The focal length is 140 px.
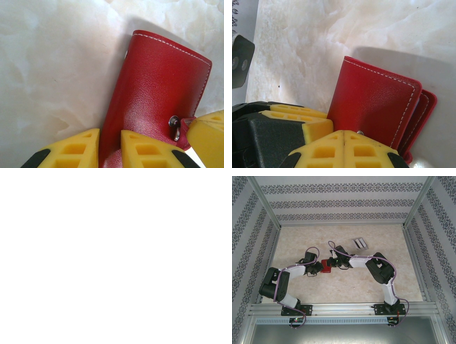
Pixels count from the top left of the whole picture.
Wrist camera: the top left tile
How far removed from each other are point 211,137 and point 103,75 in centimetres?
7.1

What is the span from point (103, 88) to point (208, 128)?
0.066 metres

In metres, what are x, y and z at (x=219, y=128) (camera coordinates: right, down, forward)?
(0.061, 0.024, 0.075)

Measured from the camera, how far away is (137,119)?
9.0 cm

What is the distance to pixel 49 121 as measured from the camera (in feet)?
0.255

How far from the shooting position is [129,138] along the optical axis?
75 mm

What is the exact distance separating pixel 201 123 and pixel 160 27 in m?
0.072

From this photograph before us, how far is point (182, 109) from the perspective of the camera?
0.332 feet

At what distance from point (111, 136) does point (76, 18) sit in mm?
73

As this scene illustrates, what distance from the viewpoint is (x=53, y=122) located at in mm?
79

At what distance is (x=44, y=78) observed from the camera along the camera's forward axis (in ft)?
0.237

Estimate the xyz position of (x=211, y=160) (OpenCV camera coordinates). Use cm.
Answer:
(5.6, 4.1, 7.5)

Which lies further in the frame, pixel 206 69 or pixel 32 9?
pixel 206 69

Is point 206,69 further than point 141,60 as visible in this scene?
Yes

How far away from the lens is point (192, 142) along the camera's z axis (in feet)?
0.279

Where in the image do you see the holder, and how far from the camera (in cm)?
(157, 91), 9.0 cm

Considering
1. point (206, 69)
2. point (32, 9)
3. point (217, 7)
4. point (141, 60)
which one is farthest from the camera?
point (217, 7)

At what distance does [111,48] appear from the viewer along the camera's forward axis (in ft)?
0.287
